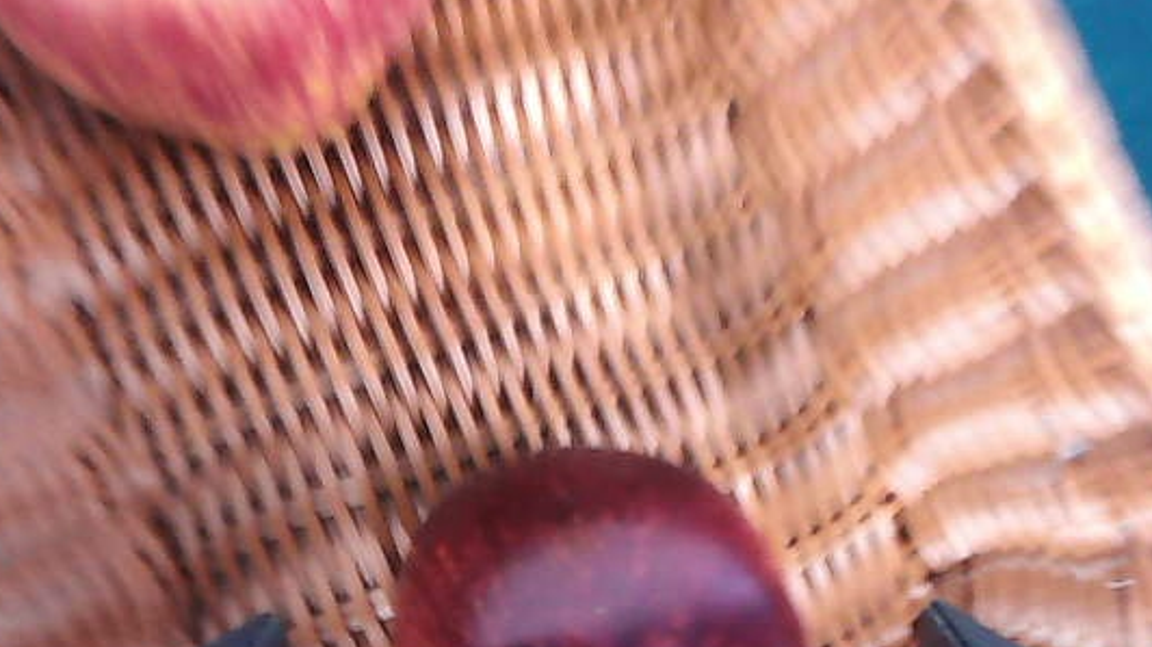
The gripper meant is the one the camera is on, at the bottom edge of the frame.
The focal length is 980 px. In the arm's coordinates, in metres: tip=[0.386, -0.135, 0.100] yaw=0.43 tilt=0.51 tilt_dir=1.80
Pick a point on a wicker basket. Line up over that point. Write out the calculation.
Wicker basket: pixel (756, 197)
Spot straight below the gripper: (609, 630)
Error right in the image ≈ 0.037 m
Error up in the image ≈ 0.081 m
Image right, in the arm's axes = (cos(yaw), sin(yaw)) = (cos(0.43), sin(0.43)) = (0.909, 0.417)
Image up, in the arm's axes = (-sin(yaw), cos(yaw)) = (-0.417, 0.909)
Move = error right · image right + error up · image up = 0.037 · (0.909, 0.417) + 0.081 · (-0.417, 0.909) = (0.000, 0.089) m
Goal = tip + move = (0.386, -0.135) + (0.000, 0.089) = (0.386, -0.046) m
Distance to move = √(0.000² + 0.089²) = 0.089 m
Lined up before moving (within 0.02 m)? 0.089 ≥ 0.02, so no
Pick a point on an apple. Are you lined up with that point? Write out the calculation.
Apple: pixel (217, 9)
Spot straight below the gripper: (609, 630)
Error right in the image ≈ -0.052 m
Error up in the image ≈ 0.082 m
Image right, in the arm's axes = (cos(yaw), sin(yaw)) = (cos(0.43), sin(0.43)) = (0.909, 0.417)
Image up, in the arm's axes = (-sin(yaw), cos(yaw)) = (-0.417, 0.909)
Move = error right · image right + error up · image up = -0.052 · (0.909, 0.417) + 0.082 · (-0.417, 0.909) = (-0.081, 0.053) m
Goal = tip + move = (0.386, -0.135) + (-0.081, 0.053) = (0.305, -0.082) m
Distance to move = √((-0.081)² + 0.053²) = 0.097 m
Lined up (within 0.02 m)? 0.097 ≥ 0.02, so no
